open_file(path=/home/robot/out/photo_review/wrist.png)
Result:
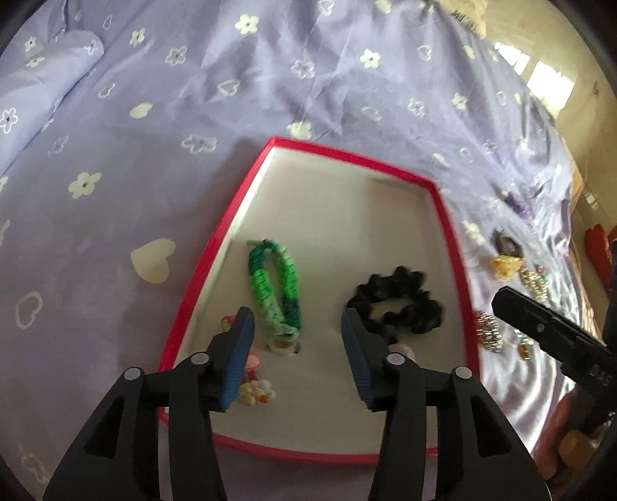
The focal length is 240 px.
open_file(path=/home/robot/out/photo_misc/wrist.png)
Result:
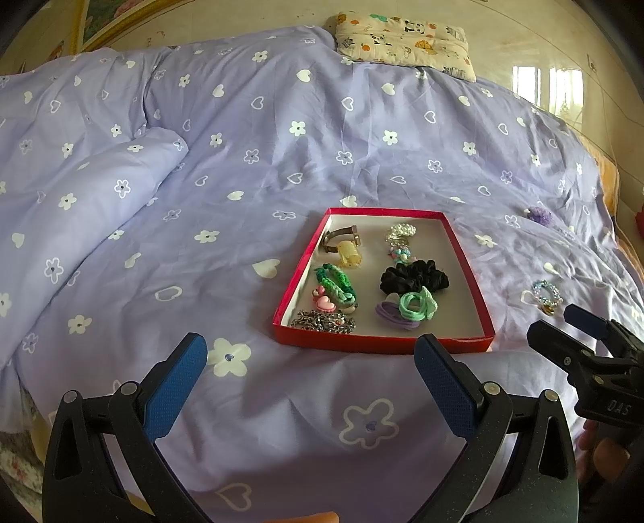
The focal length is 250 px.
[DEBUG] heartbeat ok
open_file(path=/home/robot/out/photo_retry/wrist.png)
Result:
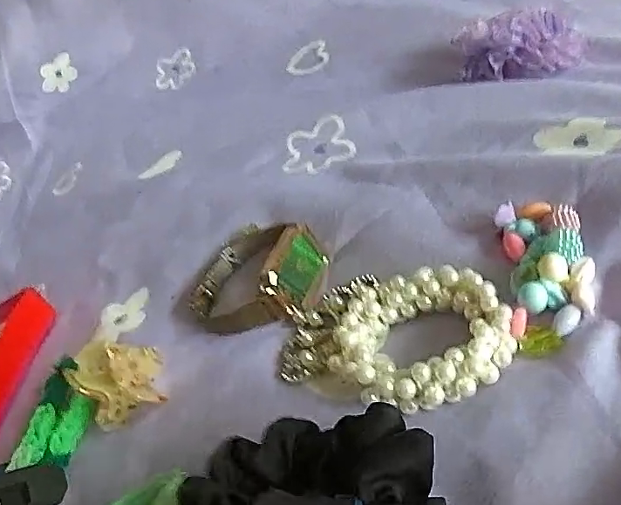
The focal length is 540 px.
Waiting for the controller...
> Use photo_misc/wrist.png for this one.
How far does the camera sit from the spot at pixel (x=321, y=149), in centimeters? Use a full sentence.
The spot at pixel (x=321, y=149) has a depth from the camera of 57.4 centimeters.
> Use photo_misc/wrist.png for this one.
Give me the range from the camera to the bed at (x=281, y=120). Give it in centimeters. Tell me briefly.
The depth of the bed at (x=281, y=120) is 55.3 centimeters.
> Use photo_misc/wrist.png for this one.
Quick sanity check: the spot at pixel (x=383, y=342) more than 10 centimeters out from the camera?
Yes
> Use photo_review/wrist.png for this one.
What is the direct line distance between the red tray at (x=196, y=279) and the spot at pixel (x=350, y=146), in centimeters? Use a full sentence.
In the real scene, the red tray at (x=196, y=279) and the spot at pixel (x=350, y=146) are separated by 27.0 centimeters, point to point.
